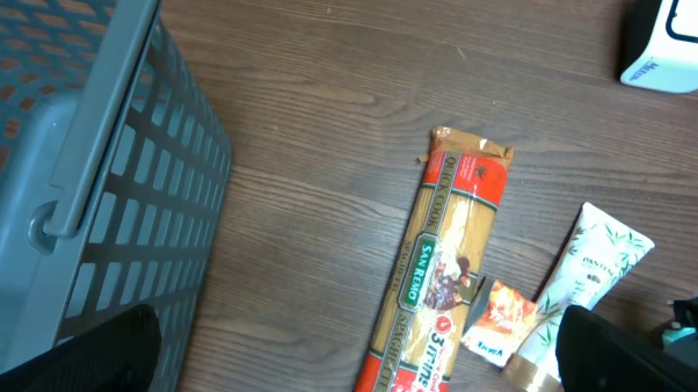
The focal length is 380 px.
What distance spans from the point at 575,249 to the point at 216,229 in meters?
0.38

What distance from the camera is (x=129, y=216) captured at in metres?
0.22

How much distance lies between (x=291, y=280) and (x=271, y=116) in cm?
18.9

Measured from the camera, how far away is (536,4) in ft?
1.52

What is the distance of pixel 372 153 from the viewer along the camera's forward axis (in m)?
0.43

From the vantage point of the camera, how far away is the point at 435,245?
380 mm

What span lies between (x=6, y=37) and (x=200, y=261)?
0.25 metres

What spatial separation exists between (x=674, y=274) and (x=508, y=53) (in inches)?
12.22

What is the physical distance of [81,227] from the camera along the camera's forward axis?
0.16 meters

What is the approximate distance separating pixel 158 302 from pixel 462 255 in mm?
274

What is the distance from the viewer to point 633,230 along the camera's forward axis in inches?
15.65

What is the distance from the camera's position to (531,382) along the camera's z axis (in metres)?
0.35

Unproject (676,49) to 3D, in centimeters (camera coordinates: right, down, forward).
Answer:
(34.2, -15.4, 38.5)

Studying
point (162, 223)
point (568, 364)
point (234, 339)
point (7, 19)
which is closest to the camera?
point (568, 364)

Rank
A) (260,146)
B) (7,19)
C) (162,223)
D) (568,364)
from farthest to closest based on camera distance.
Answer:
(260,146) > (7,19) > (162,223) > (568,364)

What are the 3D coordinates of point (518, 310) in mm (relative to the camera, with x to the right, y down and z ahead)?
(169, 114, 373)

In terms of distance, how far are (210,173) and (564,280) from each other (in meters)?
0.37

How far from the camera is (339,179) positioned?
0.43 m

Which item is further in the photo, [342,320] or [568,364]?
[342,320]

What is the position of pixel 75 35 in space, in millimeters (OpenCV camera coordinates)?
(-229, -134, 313)

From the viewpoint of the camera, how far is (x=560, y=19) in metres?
0.46

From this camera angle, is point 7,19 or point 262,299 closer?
point 7,19
